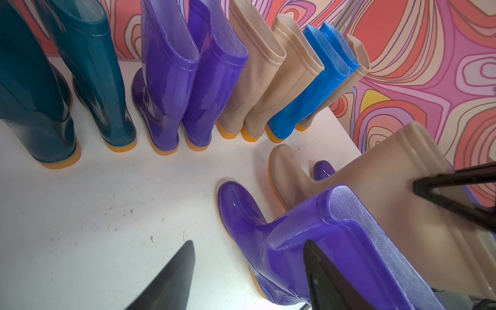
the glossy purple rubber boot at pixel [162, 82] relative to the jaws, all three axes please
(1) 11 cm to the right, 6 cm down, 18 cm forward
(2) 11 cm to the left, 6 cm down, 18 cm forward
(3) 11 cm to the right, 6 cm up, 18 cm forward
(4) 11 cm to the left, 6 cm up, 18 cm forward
4
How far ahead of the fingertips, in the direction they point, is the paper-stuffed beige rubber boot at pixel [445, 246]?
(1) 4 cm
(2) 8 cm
2
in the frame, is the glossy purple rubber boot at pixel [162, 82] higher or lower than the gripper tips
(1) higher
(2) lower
1
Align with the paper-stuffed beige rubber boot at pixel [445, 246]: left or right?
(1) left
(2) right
2
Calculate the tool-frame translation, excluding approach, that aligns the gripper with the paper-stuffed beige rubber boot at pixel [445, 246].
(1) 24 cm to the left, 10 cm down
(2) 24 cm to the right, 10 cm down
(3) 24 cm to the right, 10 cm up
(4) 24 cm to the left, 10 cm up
2
